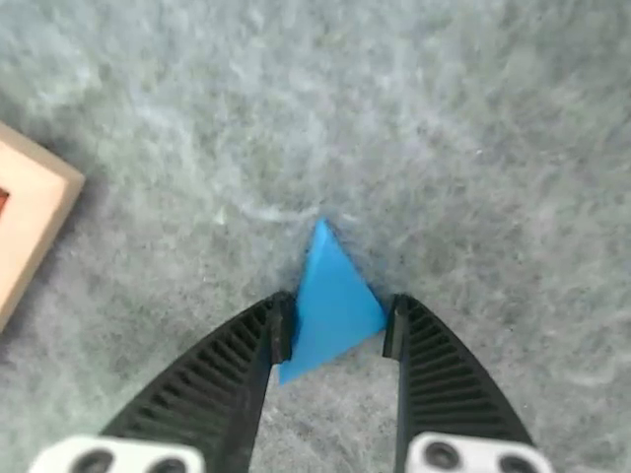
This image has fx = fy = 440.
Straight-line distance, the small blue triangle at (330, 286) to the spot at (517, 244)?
49 millimetres.
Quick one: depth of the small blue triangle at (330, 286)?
109 millimetres.
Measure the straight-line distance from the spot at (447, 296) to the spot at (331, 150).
49 millimetres.
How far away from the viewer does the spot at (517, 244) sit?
115 millimetres.
